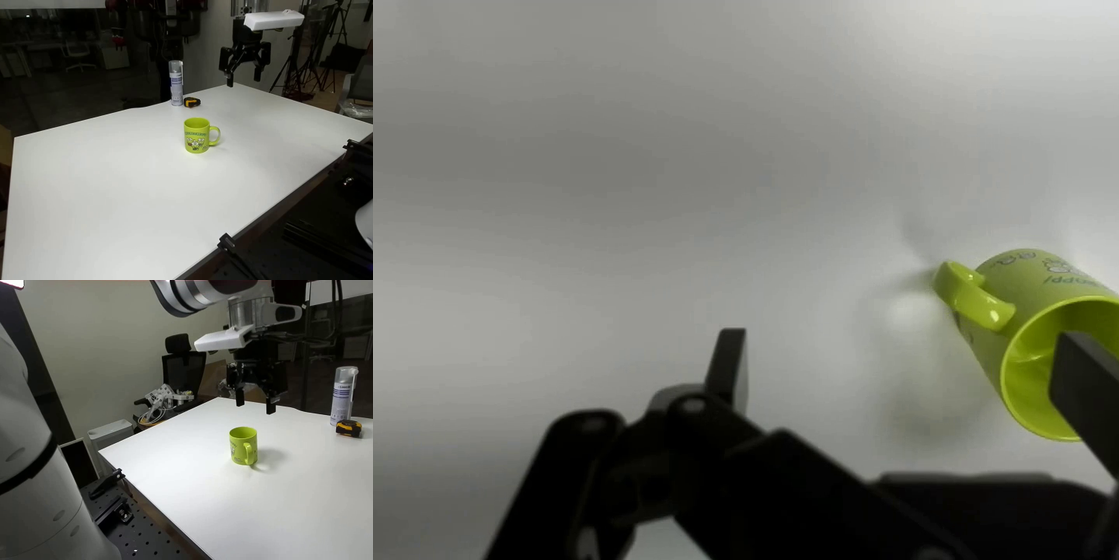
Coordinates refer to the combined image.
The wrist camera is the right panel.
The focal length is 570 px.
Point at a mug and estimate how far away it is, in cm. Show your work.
Pixel: (1034, 283)
Edges: (982, 369), (1110, 290)
Size in the image = sqrt((1110 - 982)**2 + (369 - 290)**2) = 150 px
Actual size ~ 7.9 cm
Depth = focal length * actual size / size in the image = 570 * 7.9 / 150 = 30.0 cm
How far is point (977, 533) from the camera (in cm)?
8.5
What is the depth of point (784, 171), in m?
0.358
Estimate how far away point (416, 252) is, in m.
0.379
